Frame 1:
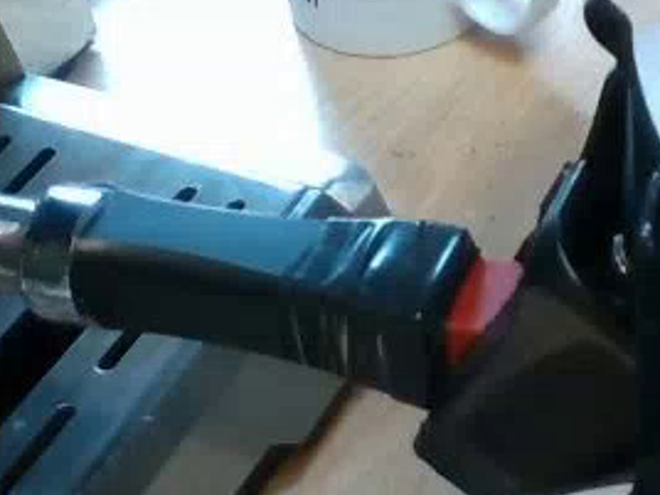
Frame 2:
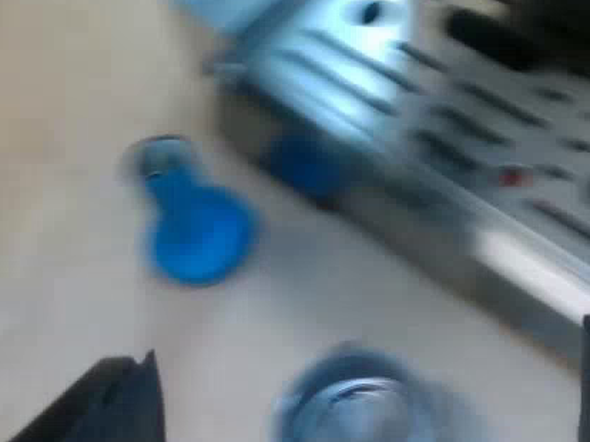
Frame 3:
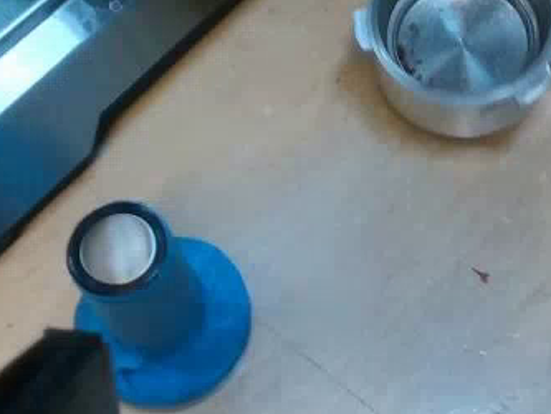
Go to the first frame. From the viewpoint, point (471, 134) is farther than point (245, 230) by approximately 24.6 centimeters.
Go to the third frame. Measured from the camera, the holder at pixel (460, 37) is 31.6 centimeters away.
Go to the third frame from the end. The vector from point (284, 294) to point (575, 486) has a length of 6.0 centimeters.
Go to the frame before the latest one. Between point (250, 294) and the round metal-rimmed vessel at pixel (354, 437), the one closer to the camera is the round metal-rimmed vessel at pixel (354, 437).
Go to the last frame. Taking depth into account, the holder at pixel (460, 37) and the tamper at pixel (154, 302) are 13.4 centimeters apart.
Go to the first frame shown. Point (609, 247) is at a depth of 21.2 centimeters.
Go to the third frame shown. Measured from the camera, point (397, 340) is 30.2 centimeters away.
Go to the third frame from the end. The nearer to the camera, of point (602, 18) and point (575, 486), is point (602, 18).
